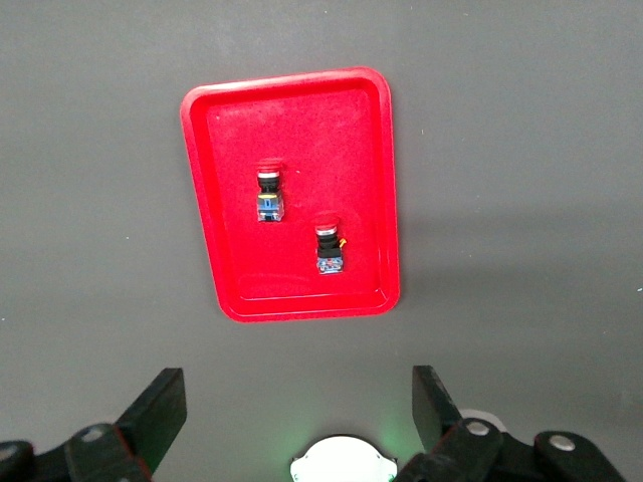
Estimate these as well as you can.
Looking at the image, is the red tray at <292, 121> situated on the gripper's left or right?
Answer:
Left.
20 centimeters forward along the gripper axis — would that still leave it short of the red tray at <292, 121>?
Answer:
Yes.
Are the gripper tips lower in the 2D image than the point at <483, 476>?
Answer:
No.
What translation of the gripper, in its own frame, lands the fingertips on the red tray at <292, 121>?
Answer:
3.2 centimeters to the left / 19.4 centimeters up / 36.4 centimeters forward.
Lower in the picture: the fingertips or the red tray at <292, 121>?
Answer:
The fingertips.
